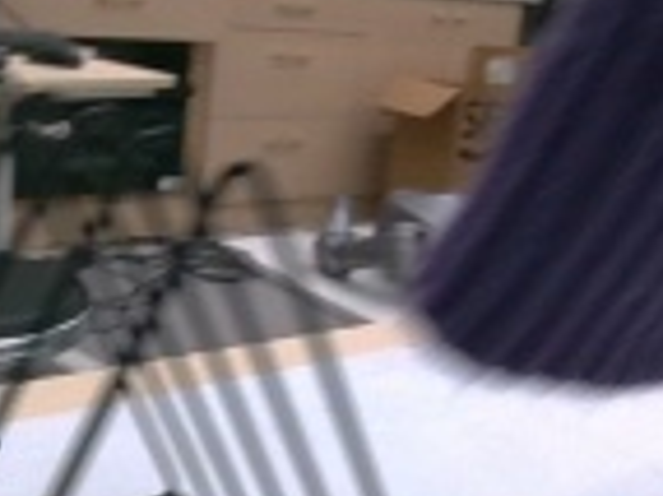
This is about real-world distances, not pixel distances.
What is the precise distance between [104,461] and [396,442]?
0.142 meters

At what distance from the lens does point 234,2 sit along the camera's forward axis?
3075 mm

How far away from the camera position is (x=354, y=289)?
2.739 metres

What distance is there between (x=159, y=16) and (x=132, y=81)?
1206 mm

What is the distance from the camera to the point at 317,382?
55.2cm

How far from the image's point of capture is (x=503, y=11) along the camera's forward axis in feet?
12.279

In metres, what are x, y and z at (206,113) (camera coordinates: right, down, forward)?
(-0.394, -0.420, 3.126)

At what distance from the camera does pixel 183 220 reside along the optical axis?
3191mm

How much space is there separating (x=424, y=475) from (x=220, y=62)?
2.754 m

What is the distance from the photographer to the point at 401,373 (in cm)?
57.6

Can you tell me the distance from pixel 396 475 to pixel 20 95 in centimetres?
124.9

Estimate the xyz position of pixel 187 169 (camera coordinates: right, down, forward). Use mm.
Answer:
(-456, -249, 3153)

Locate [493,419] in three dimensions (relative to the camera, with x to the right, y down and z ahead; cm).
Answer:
(8.3, 8.9, 53.2)

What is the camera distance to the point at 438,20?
358.0 cm

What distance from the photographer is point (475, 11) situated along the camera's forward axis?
144.42 inches

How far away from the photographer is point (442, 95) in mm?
3268
